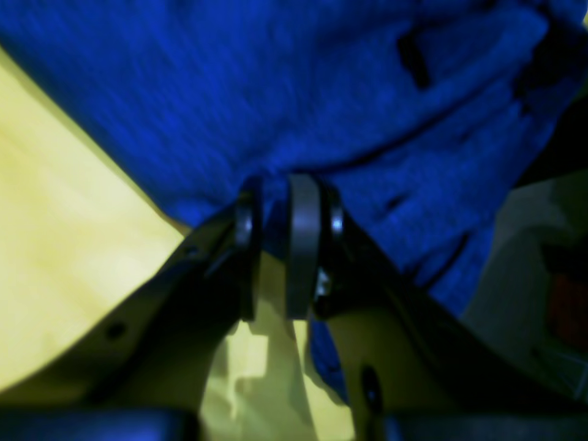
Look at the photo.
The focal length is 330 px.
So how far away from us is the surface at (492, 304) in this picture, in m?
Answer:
1.269m
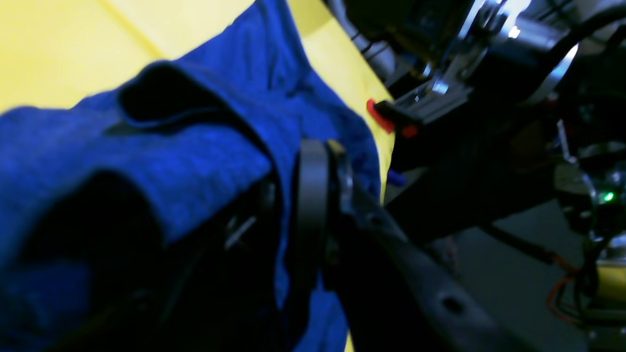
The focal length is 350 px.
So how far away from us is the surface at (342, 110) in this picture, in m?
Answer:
0.407m
